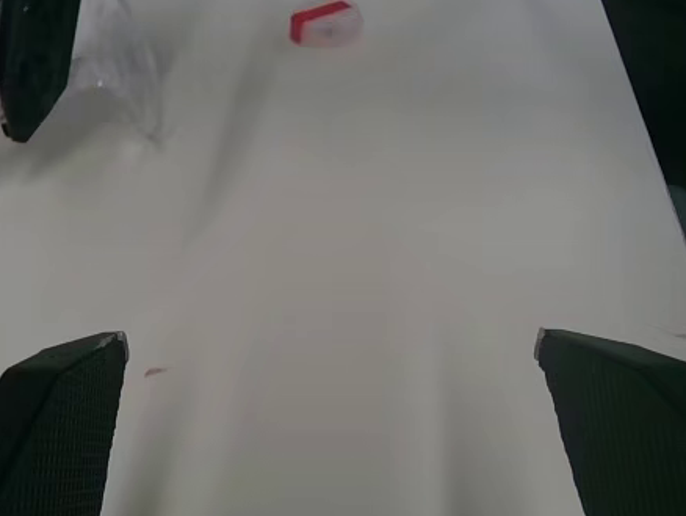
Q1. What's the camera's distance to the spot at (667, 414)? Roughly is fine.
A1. 7 cm

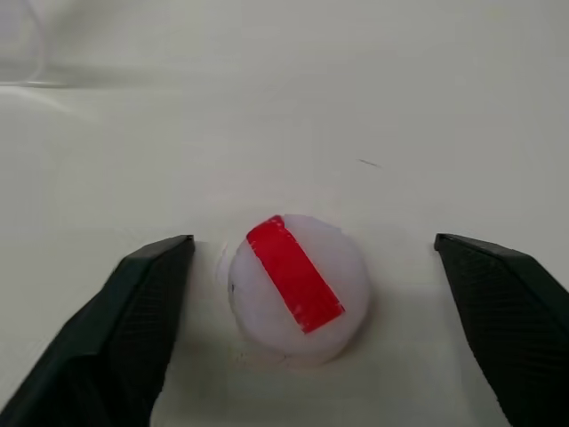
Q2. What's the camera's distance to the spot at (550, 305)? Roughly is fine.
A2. 6 cm

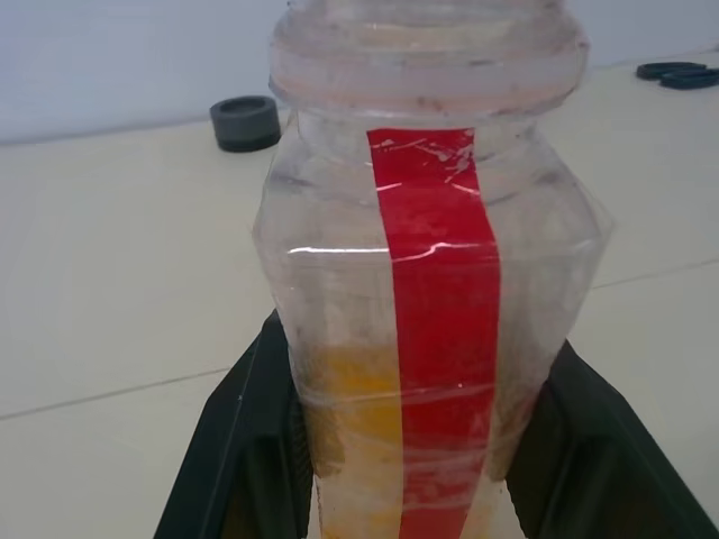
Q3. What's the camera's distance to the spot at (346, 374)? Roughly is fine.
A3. 6 cm

